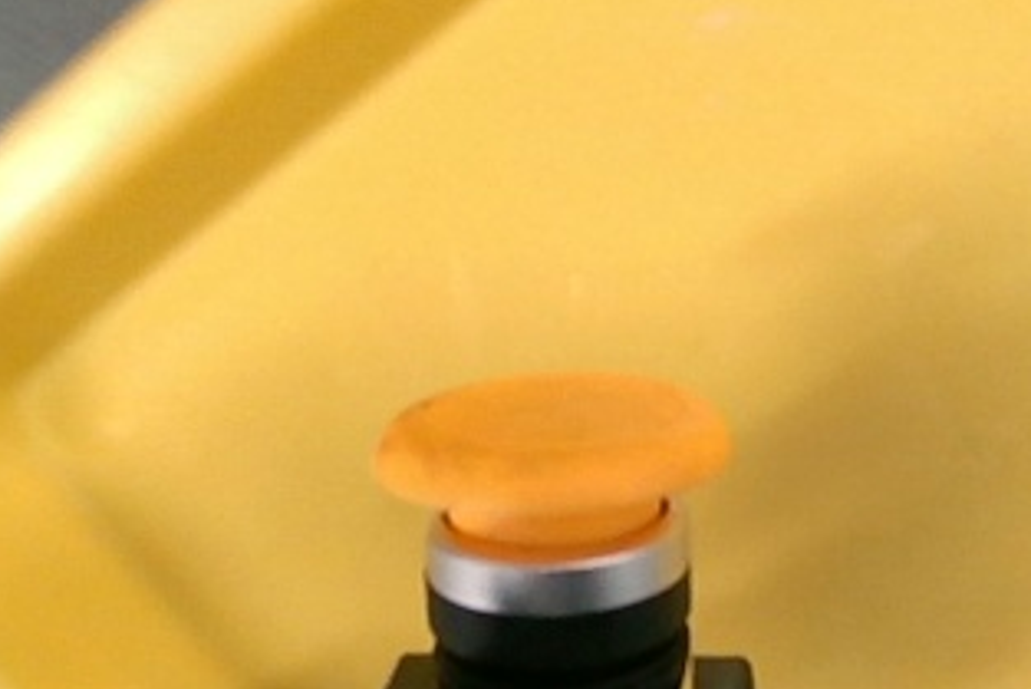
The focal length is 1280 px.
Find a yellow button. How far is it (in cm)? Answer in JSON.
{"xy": [541, 466], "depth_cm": 13.5}
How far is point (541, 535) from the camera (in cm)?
13.6
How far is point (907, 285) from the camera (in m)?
0.195
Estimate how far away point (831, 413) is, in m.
0.201
